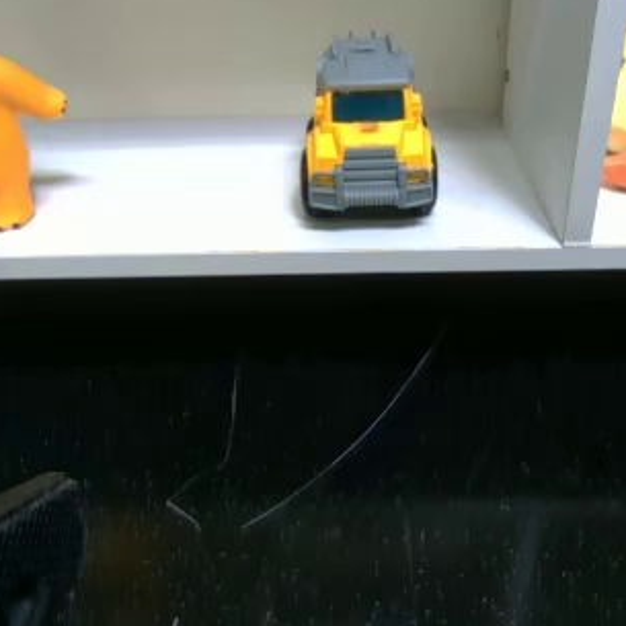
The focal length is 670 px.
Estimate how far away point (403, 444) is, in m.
0.325
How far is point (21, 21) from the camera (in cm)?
42.2
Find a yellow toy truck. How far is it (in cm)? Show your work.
Location: (370, 154)
Endpoints: (307, 128), (424, 125)
Size in the image = √((424 − 307)² + (128 − 125)²) = 117 px
Physical size ≈ 5.2 cm
Distance = focal length × physical size ÷ size in the image = 670 × 5.2 ÷ 117 = 29.8 cm
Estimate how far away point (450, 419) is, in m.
0.339
